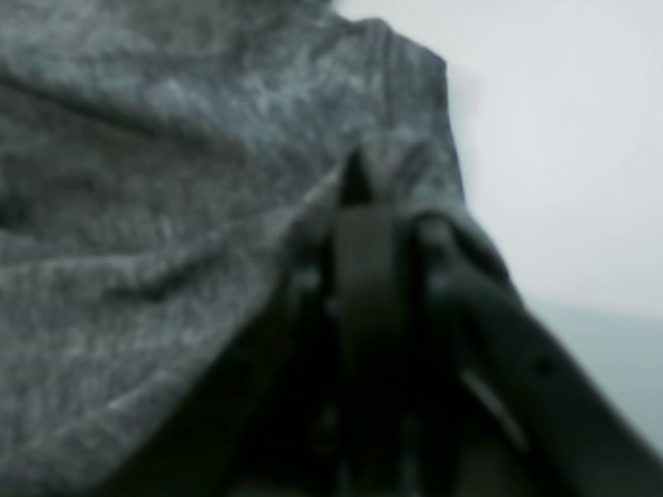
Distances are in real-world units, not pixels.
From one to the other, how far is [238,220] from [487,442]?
0.122 metres

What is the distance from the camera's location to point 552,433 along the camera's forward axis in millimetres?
68

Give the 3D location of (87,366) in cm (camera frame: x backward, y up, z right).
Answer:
(-17.6, -3.0, -6.0)

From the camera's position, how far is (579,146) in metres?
0.196

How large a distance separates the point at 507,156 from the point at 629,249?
44mm

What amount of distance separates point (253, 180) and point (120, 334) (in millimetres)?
54

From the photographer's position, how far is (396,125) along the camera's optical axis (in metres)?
0.196

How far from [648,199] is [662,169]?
0.010 meters

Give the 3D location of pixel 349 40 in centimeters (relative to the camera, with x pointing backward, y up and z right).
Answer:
(-21.4, 6.1, 0.6)

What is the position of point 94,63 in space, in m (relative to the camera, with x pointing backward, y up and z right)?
(-0.213, 0.053, -0.067)

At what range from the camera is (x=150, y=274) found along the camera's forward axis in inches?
7.20

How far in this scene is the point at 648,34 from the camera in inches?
8.14

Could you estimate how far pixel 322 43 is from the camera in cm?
21.5

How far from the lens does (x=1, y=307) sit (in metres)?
0.186

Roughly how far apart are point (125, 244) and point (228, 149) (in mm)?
39

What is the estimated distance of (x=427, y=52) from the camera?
211 mm

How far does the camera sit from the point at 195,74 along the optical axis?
21.1 centimetres

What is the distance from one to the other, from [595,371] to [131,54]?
16.0cm
